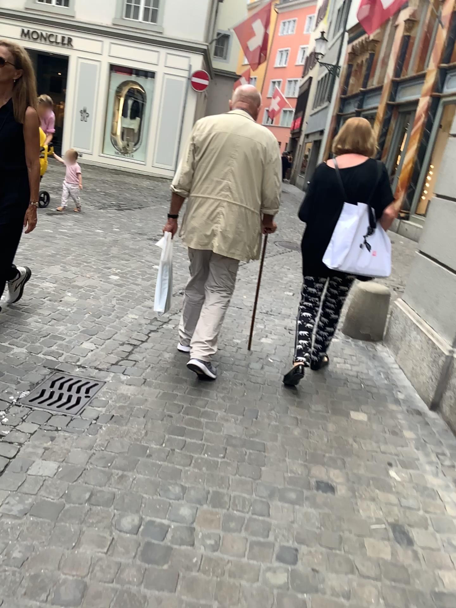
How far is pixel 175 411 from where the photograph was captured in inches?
102

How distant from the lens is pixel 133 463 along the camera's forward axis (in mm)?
2145

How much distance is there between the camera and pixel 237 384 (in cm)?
298

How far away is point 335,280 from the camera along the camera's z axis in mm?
3037

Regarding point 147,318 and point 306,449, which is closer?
point 306,449

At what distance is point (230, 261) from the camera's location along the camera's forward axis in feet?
9.81

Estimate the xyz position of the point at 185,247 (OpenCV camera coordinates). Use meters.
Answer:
(-0.24, -0.29, 2.93)

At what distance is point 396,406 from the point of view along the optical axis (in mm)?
2973

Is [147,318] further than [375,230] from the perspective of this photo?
Yes

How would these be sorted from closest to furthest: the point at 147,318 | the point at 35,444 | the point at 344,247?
the point at 35,444, the point at 344,247, the point at 147,318

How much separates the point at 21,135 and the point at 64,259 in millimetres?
2032

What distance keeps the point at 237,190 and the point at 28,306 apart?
69.3 inches

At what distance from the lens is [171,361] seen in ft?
10.4

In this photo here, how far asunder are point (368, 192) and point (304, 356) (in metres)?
1.00

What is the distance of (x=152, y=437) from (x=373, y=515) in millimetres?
1013

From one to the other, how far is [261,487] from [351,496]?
38 centimetres

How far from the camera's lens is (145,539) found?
5.76 feet

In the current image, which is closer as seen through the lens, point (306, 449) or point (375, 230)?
point (306, 449)

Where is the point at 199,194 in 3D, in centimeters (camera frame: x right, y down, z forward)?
(-15, -57, 280)

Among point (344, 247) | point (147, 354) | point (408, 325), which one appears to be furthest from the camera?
point (408, 325)

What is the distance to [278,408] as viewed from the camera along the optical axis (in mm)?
2760

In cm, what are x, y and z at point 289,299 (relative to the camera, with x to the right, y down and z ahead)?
(60, 2, 488)

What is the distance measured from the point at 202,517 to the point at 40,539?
0.57 m
